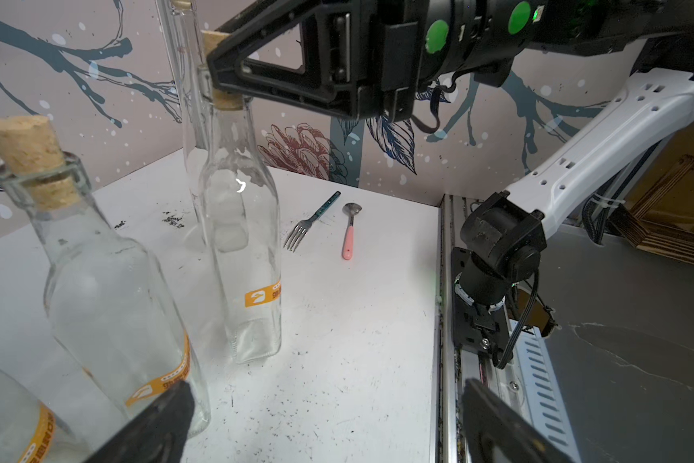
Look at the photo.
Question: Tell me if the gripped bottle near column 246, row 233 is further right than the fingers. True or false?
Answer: false

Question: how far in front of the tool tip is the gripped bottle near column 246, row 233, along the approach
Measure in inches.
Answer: It's 4.2 in.

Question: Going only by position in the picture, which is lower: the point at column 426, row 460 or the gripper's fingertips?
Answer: The point at column 426, row 460 is lower in the picture.

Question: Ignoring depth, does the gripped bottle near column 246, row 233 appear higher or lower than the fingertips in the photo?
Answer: In the photo, the gripped bottle near column 246, row 233 appears higher than the fingertips.

